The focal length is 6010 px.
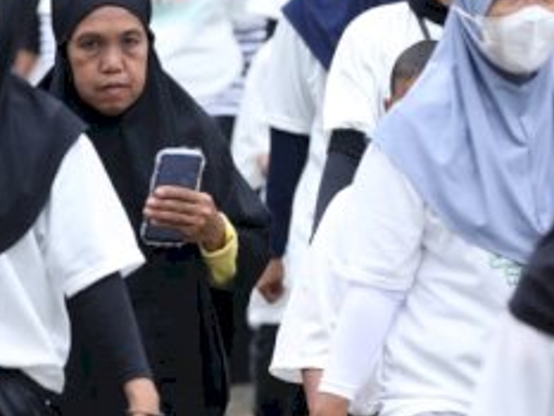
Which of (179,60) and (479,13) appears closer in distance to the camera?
(479,13)

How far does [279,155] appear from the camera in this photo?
17.1 meters

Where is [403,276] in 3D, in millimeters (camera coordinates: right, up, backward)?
(256, -140, -12215)

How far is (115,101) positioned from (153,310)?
1.63 feet

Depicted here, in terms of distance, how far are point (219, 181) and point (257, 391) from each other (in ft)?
16.9

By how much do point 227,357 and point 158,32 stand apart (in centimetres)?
564

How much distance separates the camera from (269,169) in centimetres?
1721

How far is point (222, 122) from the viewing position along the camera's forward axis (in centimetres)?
2033

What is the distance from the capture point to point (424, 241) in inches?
482

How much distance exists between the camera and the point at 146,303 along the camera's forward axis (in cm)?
1405

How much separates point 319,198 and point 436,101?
6.60 ft

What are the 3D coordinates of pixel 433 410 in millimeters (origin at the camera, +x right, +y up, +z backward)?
(317, -408, -12157)

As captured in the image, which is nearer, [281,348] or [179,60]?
[281,348]

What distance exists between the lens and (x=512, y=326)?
10.3 metres

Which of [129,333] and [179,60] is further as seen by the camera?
[179,60]

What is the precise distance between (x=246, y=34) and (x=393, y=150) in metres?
8.33

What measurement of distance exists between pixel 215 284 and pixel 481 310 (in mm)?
2111

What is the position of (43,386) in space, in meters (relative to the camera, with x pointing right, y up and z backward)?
(-0.49, -0.37, -12.62)

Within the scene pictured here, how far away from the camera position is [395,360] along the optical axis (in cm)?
1230

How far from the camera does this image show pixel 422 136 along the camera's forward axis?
12.2 m

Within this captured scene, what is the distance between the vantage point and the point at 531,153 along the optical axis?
12281 mm
